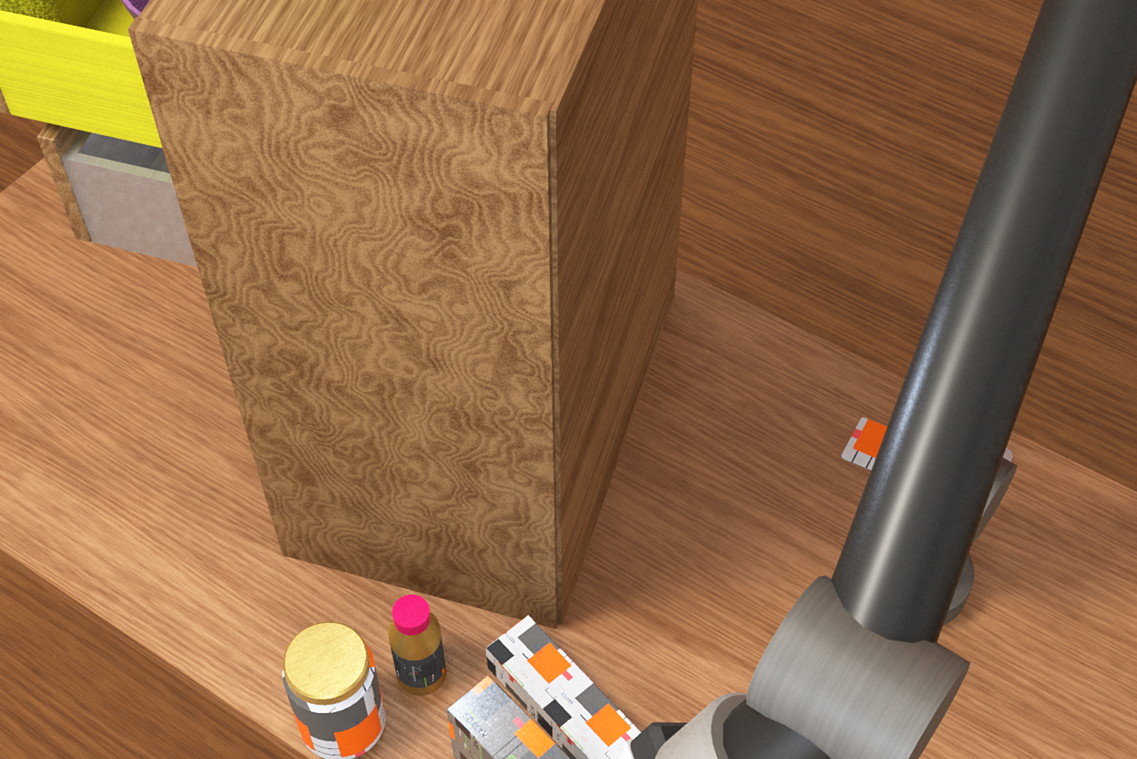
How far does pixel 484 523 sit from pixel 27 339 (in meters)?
0.585

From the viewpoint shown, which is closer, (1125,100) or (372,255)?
(1125,100)

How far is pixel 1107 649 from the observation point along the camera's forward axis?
132.1 centimetres

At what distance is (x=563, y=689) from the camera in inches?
49.49

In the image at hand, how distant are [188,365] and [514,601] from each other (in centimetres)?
43.3

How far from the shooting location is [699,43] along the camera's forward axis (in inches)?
121.14

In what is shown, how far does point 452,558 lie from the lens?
4.230 feet

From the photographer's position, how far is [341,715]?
3.911 ft

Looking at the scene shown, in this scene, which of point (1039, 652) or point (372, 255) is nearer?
point (372, 255)

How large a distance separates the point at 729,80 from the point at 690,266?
496 mm

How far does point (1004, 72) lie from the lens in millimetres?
3023

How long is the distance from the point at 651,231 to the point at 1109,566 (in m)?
0.510

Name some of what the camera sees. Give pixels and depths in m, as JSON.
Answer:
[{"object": "jar", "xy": [334, 691], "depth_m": 1.172}]

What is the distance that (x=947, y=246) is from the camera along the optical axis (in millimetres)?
2744

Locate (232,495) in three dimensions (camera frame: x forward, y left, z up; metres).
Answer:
(1.419, 0.311, -0.107)

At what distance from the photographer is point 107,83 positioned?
97.4cm

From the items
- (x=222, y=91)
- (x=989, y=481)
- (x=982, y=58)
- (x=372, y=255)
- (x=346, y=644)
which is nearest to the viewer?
(x=989, y=481)

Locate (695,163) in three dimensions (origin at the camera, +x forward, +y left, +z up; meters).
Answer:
(2.873, -0.239, 0.406)
